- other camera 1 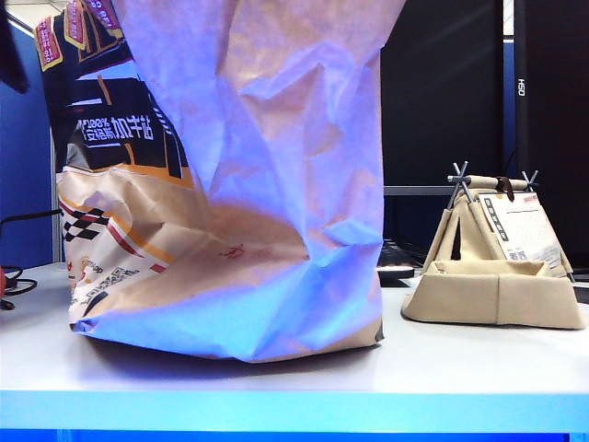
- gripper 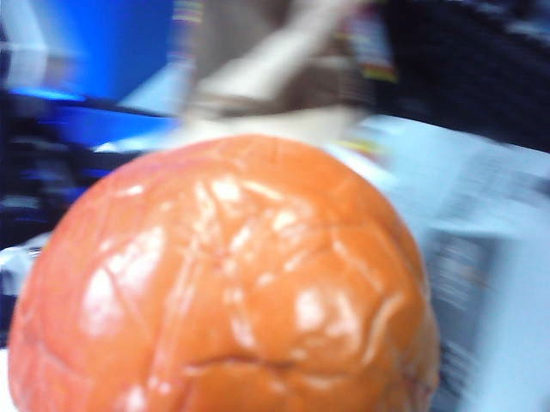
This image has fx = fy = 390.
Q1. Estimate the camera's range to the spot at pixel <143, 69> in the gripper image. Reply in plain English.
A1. The distance between the camera and the spot at pixel <143, 69> in the gripper image comes out to 583 millimeters.

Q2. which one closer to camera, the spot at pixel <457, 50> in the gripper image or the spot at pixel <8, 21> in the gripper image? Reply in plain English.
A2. Of the spot at pixel <457, 50> in the gripper image and the spot at pixel <8, 21> in the gripper image, the lower depth value goes to the spot at pixel <8, 21> in the gripper image.

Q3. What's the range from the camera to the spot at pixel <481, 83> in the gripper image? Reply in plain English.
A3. The spot at pixel <481, 83> in the gripper image sits 438 millimeters from the camera.

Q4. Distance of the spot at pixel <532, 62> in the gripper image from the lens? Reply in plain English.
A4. The spot at pixel <532, 62> in the gripper image appears at a camera distance of 427 millimeters.

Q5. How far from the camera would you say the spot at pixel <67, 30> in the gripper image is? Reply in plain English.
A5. Looking through the camera, the spot at pixel <67, 30> in the gripper image is about 480 millimeters away.

